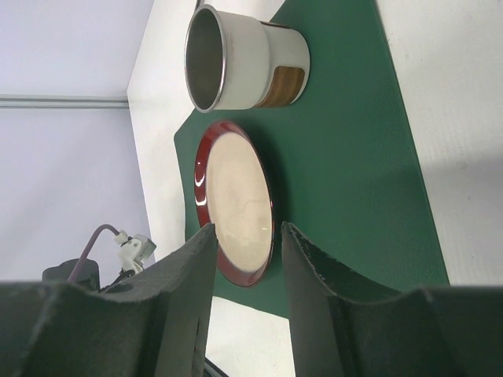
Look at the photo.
If the placemat at 335,149 were slid straight up to the top edge of the photo, would it still be in the right half?
A. yes B. no
Answer: A. yes
Would the part of the placemat at 335,149 be in the half of this photo touching the neighbouring image if the neighbour went on the left?
A. no B. yes
Answer: A. no
